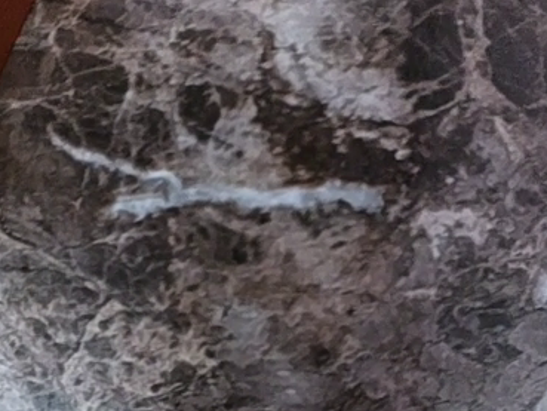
Using depth, how far is the surface at column 248, row 232 from the surface at column 279, row 252? Answer in a sentence. I'd say 0.006 m.
Give the depth of the surface at column 141, row 352 relative to the camera. Answer in a sentence. It's 0.088 m away.
How far is the surface at column 141, row 352 to the surface at column 519, row 255? Tell me briefly. Estimated: 0.073 m.
Say the depth of the surface at column 248, row 232. Tell me briefly. 0.087 m or so.
From this vantage point, how far off is the surface at column 123, row 125? Answer in a sentence. I'd estimate 0.086 m.
Is it more than 0.15 m from the camera to the surface at column 212, row 301? No
Straight-line distance, the surface at column 212, row 301 to the surface at column 123, row 125? Tell me briefly. Around 0.035 m, point to point.
What distance separates the surface at column 279, row 252 from the camera? Answer in a sentence. The surface at column 279, row 252 sits about 0.088 m away.
